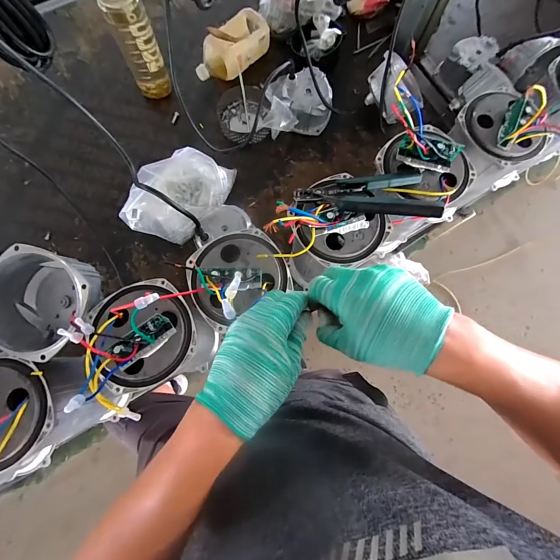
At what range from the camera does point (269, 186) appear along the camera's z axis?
0.69 meters

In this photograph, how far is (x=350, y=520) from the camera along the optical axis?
197mm

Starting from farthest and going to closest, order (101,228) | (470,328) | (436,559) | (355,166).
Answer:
(355,166), (101,228), (470,328), (436,559)

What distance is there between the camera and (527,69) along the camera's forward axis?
74.6 centimetres

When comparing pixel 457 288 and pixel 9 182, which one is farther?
pixel 457 288

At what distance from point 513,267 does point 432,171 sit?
159.2 cm

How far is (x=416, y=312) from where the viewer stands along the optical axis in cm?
24.4

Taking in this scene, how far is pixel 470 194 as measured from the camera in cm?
56.8

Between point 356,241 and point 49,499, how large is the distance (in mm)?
1731

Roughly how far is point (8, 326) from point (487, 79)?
38.76 inches

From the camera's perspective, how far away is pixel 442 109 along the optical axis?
727 mm

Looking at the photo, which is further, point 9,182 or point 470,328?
point 9,182

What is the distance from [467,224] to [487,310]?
48.8cm

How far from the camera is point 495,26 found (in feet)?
2.81

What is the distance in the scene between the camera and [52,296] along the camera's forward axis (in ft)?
1.39

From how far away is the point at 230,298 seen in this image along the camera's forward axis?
0.983 feet

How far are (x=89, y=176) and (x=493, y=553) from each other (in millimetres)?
882

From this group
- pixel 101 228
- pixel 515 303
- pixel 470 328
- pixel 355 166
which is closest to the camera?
pixel 470 328

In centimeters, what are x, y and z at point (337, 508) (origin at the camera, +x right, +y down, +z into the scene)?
(4.2, 16.9, 20.8)

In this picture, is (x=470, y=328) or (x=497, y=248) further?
(x=497, y=248)

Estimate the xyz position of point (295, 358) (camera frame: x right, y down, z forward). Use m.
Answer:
(0.016, 0.077, 0.275)

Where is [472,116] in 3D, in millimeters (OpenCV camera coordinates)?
(311, -265, 456)

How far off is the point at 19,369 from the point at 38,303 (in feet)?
0.35
